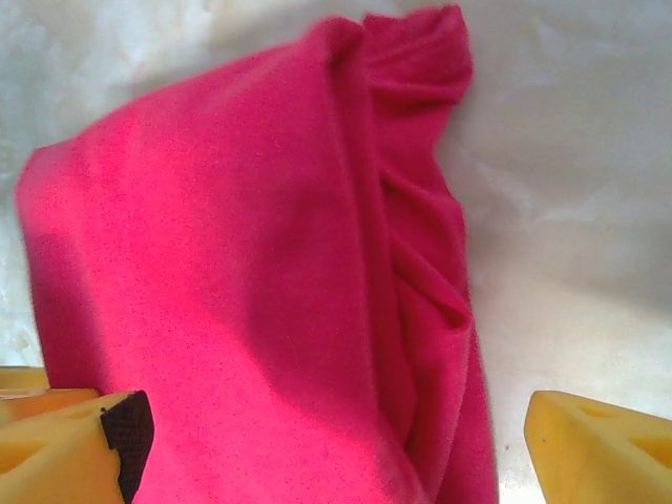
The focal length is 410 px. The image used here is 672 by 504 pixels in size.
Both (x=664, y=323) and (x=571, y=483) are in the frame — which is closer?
(x=571, y=483)

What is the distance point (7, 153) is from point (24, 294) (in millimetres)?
90

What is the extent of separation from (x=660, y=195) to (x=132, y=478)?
5.93 inches

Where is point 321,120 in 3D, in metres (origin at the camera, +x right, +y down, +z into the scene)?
(-0.004, -0.040, 0.122)

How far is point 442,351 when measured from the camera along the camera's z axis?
0.415 ft

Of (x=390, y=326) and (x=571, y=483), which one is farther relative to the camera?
(x=390, y=326)

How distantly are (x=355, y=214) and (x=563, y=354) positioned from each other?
7.8cm

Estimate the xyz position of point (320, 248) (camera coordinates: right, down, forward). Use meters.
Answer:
(-0.005, -0.002, 0.124)

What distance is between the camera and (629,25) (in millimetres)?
114

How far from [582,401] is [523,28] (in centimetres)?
10.8

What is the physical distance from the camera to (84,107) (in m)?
0.222

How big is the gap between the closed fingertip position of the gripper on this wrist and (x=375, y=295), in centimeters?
4.2

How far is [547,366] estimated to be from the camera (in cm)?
12.9

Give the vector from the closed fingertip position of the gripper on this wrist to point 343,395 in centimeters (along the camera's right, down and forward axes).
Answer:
(0.2, 0.5, 2.7)

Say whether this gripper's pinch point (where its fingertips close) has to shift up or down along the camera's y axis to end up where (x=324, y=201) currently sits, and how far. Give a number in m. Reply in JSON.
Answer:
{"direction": "up", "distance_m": 0.052}

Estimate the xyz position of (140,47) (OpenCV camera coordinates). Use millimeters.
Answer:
(-96, -102, 200)

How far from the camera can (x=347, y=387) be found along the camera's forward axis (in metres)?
0.120

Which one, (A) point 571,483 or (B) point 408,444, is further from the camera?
(B) point 408,444

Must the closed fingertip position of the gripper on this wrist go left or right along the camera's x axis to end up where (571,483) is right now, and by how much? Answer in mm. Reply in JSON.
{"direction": "right", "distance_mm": 44}

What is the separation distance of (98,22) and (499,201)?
21.9 centimetres

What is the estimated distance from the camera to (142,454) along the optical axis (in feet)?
0.298

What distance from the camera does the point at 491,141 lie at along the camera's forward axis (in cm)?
13.2

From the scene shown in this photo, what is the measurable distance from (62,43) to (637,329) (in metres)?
0.297

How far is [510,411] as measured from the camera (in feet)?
0.443

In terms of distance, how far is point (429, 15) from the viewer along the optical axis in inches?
5.20
